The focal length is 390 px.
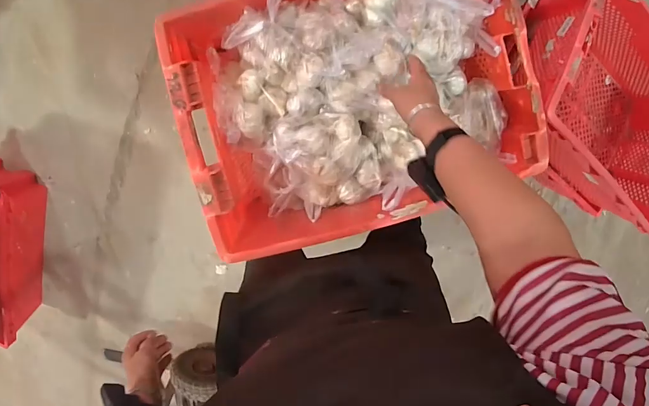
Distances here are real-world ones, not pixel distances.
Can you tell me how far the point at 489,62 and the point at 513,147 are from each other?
167mm

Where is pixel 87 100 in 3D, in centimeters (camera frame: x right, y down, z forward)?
(-74.7, -30.3, 103.4)

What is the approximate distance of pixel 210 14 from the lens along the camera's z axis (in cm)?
55.5

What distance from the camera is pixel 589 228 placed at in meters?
1.320

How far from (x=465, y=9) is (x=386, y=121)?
0.855ft

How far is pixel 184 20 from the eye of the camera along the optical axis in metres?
0.546

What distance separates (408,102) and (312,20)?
215 millimetres

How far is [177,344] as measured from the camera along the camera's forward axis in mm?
1283

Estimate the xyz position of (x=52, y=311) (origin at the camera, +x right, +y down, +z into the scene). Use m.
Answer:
(-1.011, 0.460, 1.185)

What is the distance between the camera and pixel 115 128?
3.514 feet

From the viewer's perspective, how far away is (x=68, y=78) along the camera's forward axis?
101.2 cm

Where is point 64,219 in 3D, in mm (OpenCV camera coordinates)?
(-878, 88, 1115)

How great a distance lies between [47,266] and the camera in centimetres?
114.1

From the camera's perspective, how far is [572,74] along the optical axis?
59.7cm

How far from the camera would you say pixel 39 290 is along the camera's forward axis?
1146 millimetres

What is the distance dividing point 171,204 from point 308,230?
673 millimetres
